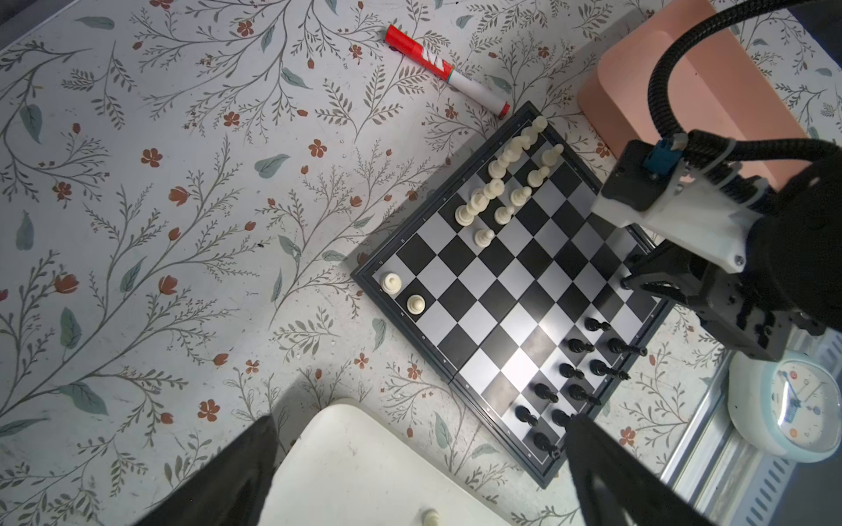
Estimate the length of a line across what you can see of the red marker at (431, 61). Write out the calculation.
Physical size ≈ 14.4 cm
Opposite edges: (387, 32), (507, 112)
Size in the image = √((507 − 387)² + (112 − 32)²) = 144 px
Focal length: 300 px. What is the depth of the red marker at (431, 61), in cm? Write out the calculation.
Depth = focal length × physical size / size in the image = 300 × 14.4 / 144 = 30.0 cm
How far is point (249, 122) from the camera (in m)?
0.281
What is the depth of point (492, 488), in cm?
27.7
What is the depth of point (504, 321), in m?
0.276
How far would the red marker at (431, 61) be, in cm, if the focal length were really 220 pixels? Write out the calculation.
Depth = focal length × physical size / size in the image = 220 × 14.4 / 144 = 22.0 cm
